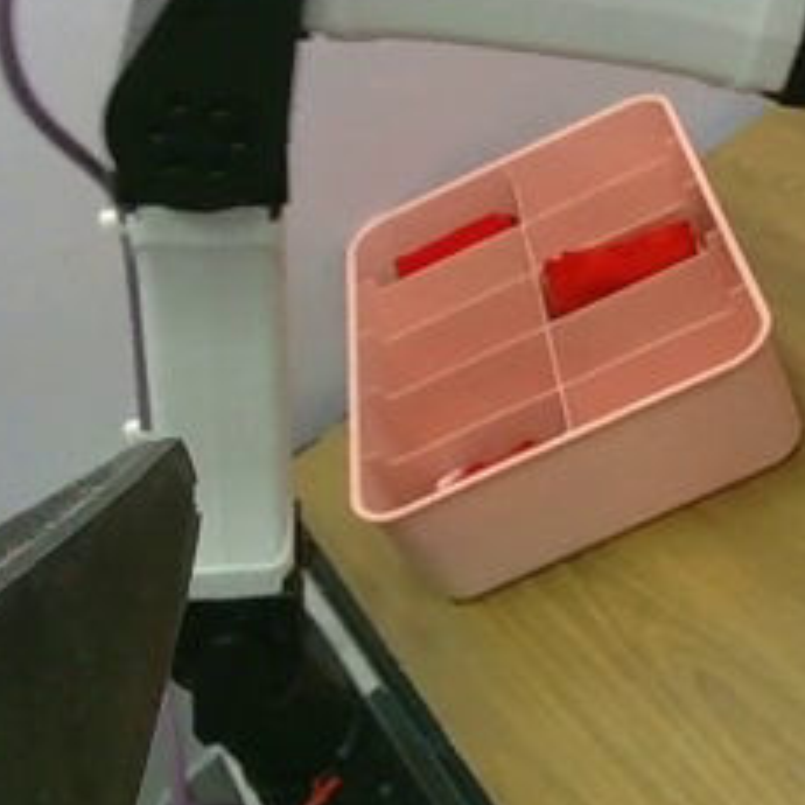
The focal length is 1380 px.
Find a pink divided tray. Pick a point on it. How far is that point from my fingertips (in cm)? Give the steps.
Where the fingertips would meet: pixel (547, 473), depth: about 14.9 cm
Pink divided tray: pixel (512, 432), depth: about 74.8 cm
Ahead = object depth - fingertip depth = 74.8 - 14.9 = 59.9 cm
Right of the fingertips: about -4.4 cm
Down from the fingertips: about 5.7 cm
Straight-line distance = sqrt(ahead^2 + right^2 + down^2) = sqrt(59.9^2 + (-4.4)^2 + 5.7^2) = 60.3 cm
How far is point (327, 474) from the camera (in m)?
0.886
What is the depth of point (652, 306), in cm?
77.6
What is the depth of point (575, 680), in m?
0.671
